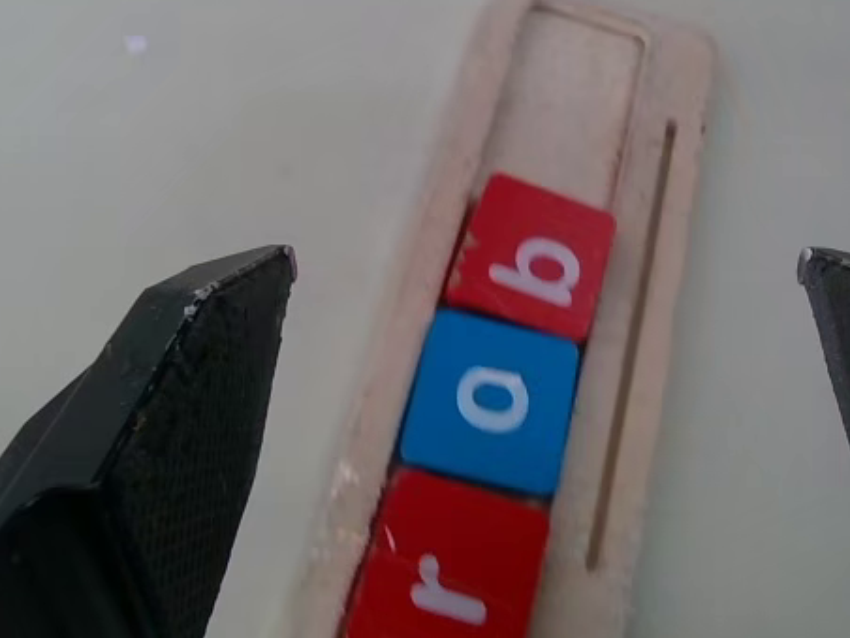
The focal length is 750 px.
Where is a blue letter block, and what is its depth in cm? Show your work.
Position in the image: (491, 399)
Opposite edges: (474, 481), (512, 325)
Apparent span = sqrt((512 - 474)**2 + (481 - 325)**2) = 161 px
True span ~ 3.1 cm
Depth = focal length * true span / apparent span = 750 * 3.1 / 161 = 14.4 cm
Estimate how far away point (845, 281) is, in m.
0.091
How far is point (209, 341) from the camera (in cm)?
7.5
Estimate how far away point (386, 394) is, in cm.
14.5
